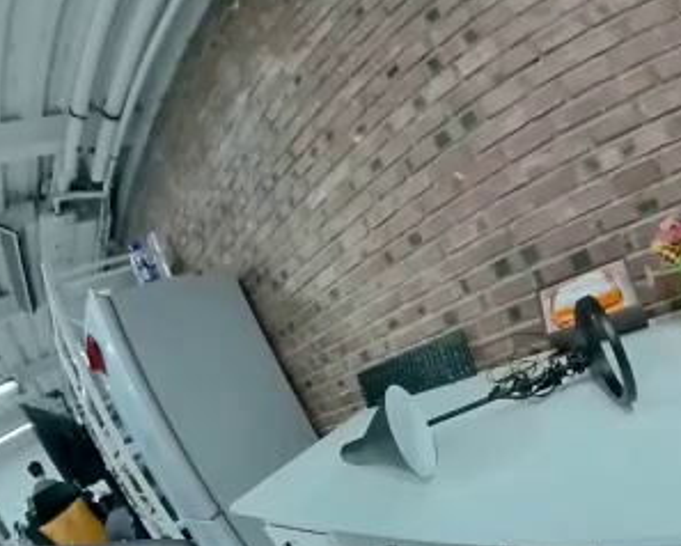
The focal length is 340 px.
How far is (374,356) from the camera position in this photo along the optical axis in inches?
42.96

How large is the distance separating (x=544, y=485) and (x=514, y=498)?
0.034m

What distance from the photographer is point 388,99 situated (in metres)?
0.925

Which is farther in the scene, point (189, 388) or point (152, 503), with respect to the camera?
point (152, 503)

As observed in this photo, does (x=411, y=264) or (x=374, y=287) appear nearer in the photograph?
(x=411, y=264)

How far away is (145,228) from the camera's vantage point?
2122 mm

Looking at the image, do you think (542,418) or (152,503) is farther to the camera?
(152,503)

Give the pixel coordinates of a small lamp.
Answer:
(411, 425)

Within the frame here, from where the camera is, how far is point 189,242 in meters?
1.759

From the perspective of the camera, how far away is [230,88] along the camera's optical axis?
1.351m

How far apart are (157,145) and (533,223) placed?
1859mm

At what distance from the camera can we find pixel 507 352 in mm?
790

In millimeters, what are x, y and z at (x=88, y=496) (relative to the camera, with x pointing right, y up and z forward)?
(-2027, -1504, 2056)

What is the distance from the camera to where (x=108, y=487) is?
2228mm

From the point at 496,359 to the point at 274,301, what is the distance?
88.0 centimetres

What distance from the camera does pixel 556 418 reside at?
37.4cm

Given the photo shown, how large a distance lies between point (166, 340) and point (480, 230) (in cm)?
101.3

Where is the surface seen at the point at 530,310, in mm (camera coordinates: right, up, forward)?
(443, -69, 742)
